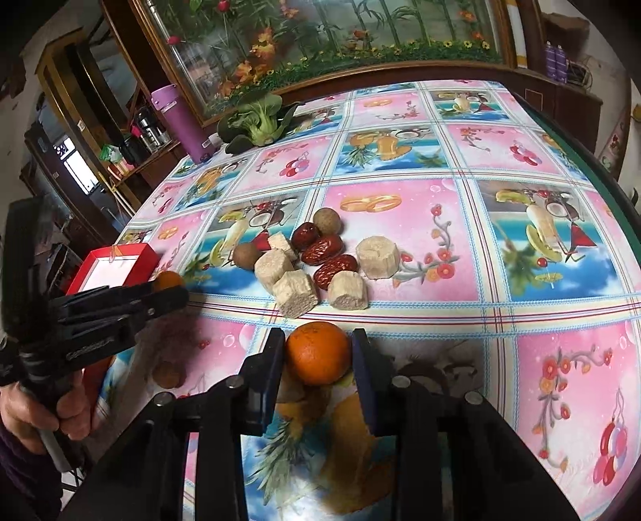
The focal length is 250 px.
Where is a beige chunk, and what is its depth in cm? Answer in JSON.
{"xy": [295, 291], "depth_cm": 13.9}
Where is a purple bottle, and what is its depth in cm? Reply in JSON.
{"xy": [168, 100], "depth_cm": 34.8}
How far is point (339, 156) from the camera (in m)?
0.266
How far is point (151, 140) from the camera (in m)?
1.274
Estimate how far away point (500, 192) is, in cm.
16.0
